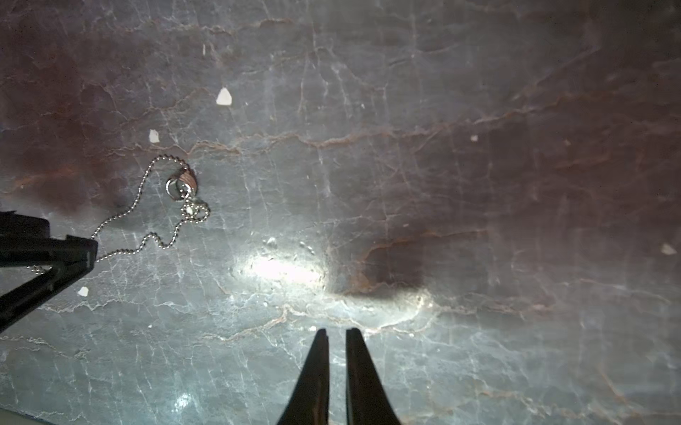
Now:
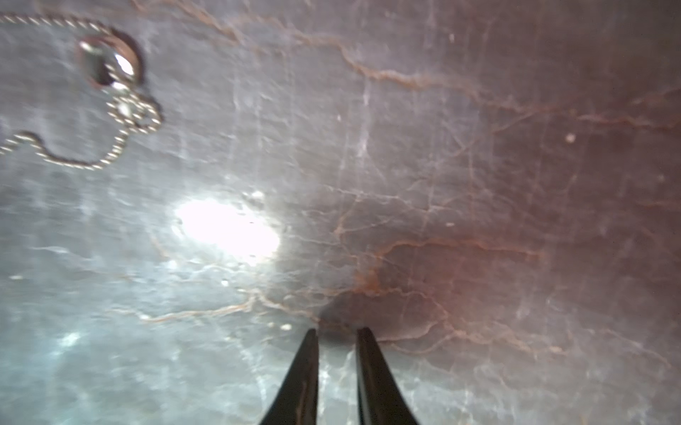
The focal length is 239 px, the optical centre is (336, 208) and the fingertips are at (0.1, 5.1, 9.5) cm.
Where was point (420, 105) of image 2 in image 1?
[356, 152]
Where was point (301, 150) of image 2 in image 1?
[290, 204]
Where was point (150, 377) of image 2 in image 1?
[234, 383]
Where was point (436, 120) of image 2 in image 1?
[370, 158]
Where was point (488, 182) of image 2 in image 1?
[423, 187]
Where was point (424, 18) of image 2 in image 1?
[341, 101]
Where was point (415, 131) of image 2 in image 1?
[359, 169]
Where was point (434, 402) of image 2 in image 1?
[446, 374]
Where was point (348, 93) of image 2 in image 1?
[309, 160]
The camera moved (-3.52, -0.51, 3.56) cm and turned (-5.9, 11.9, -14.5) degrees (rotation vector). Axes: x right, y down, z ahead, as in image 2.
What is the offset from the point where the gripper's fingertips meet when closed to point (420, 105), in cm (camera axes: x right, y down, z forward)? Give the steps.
Match in image 1: (356, 152)
Lens distortion: small
Corrected for the turn = (356, 152) rotated by (5.9, -11.9, 14.5) degrees = (324, 126)
Shift in x = 324 − 420 = -96 px
Pixels from centre = 324 − 336 = -12 px
Depth = (focal length × move right − pixels from centre × move ahead) / shift = (239 × (-3.52) − (-12) × 3.56) / (-96) = (-841.28 − (-42.72)) / (-96) = -798.56 / (-96) = 8.3 cm
Right of the camera ≈ 2.9 cm
Down from the camera ≈ -3.3 cm
From the fingertips = (right, down, depth) − fingertips = (2.9, -3.3, 8.3) − (0.1, 5.1, 9.5) = (2.8, -8.4, -1.2) cm
Would closing now pinch that exact spot? no
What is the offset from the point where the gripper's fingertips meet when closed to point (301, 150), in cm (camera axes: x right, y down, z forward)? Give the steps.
Match in image 1: (290, 204)
Lens distortion: small
Corrected for the turn = (290, 204) rotated by (5.9, -11.9, 14.5) degrees = (241, 159)
Shift in x = 241 − 301 = -60 px
Pixels from centre = 241 − 336 = -95 px
Depth = (focal length × move right − pixels from centre × move ahead) / shift = (239 × (-3.52) − (-95) × 3.56) / (-60) = (-841.28 − (-338.2)) / (-60) = -503.08 / (-60) = 8.4 cm
Right of the camera = (x − centre x) × depth / focal length = (301 − 336) × 8.4 / 239 = -1.2 cm
Down from the camera = (y − centre y) × depth / focal length = (150 − 208) × 8.4 / 239 = -2.0 cm
From the fingertips = (right, down, depth) − fingertips = (-1.2, -2.0, 8.4) − (0.1, 5.1, 9.5) = (-1.3, -7.1, -1.1) cm
Would closing now pinch that exact spot? no
